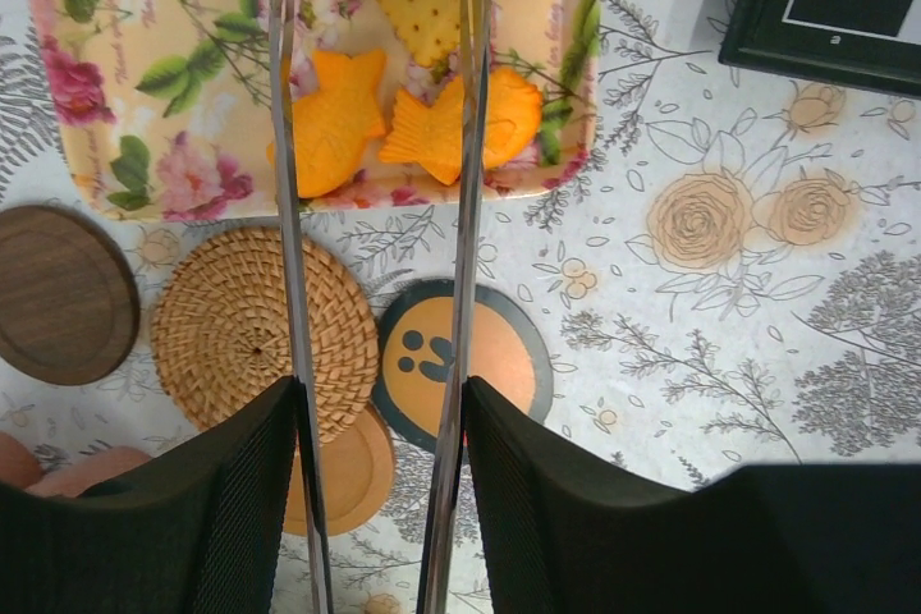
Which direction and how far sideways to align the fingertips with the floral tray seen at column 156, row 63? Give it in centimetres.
Left: 9 cm

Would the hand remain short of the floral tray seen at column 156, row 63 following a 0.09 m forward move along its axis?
Yes

